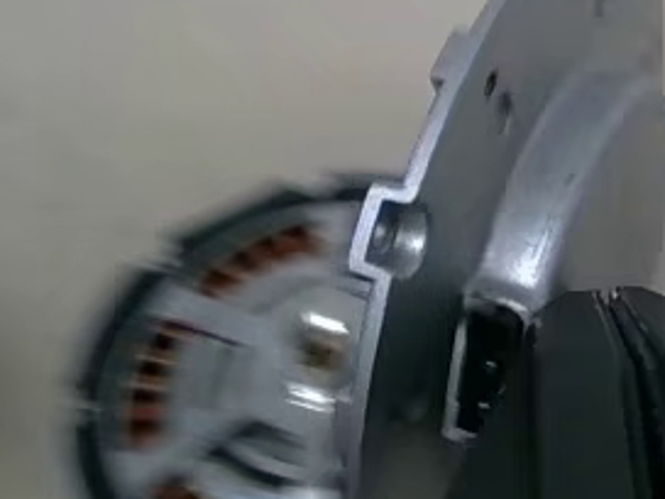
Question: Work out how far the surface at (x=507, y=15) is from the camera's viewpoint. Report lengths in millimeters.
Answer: 91 mm

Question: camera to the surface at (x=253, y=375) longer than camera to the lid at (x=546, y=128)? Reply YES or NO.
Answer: YES

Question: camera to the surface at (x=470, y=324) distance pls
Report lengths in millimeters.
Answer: 94 mm

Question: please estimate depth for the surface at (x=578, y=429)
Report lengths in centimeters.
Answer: 6.7 cm

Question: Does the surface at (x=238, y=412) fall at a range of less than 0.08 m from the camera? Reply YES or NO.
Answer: NO

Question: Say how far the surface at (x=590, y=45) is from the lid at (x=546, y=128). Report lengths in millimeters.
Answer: 13 mm

